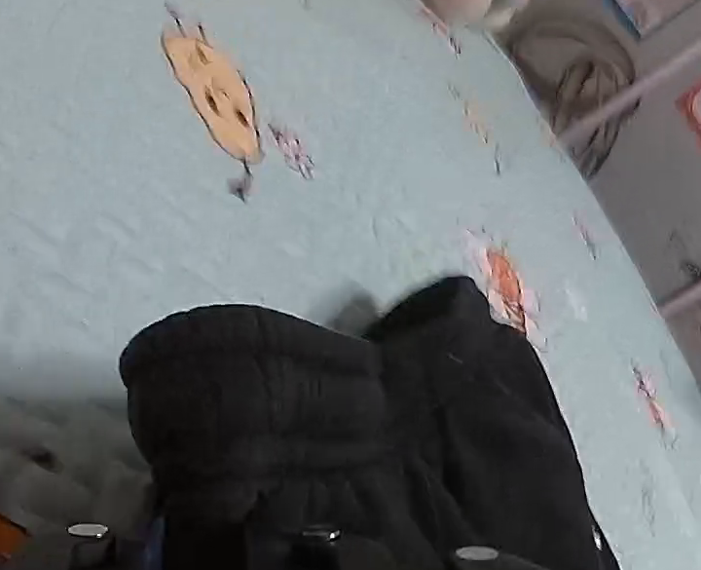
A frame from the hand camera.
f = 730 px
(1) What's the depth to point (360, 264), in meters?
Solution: Point (360, 264) sits about 0.432 m away.
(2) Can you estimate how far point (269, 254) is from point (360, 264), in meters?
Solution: Around 0.087 m, point to point.
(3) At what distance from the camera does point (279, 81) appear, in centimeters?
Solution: The depth is 48.2 cm.
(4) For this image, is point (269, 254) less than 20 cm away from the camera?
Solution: no
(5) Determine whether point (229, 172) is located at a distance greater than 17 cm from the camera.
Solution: yes
